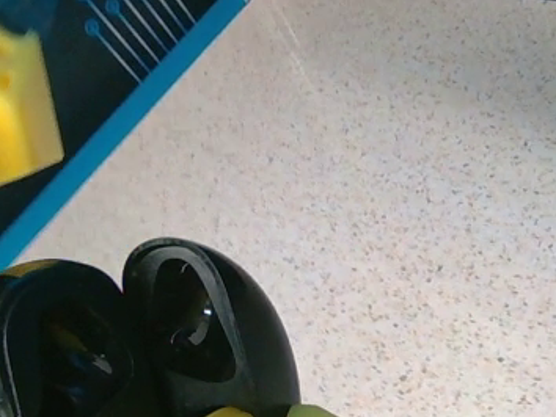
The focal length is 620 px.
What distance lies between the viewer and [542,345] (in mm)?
379

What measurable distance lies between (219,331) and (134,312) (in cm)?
2.2

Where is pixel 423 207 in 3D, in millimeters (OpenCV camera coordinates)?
(112, 0, 478)

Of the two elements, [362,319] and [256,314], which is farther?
[362,319]

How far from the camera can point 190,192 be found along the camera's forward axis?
0.617 m

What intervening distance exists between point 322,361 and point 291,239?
0.118 metres

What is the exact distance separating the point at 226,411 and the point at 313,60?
1.943 feet

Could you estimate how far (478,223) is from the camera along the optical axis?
1.472 ft

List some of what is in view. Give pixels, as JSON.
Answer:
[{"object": "glossy black round case", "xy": [84, 356]}]

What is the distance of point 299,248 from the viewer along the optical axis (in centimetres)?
51.1

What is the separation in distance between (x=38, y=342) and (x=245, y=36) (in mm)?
678

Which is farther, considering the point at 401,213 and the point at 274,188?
the point at 274,188

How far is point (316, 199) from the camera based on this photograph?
0.534 m

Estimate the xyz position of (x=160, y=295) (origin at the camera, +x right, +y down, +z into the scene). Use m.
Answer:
(-0.020, 0.015, 0.102)

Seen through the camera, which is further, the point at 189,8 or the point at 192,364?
the point at 189,8

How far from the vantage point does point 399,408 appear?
0.398 m

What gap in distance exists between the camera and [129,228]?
62.8cm

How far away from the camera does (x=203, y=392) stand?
0.094 meters
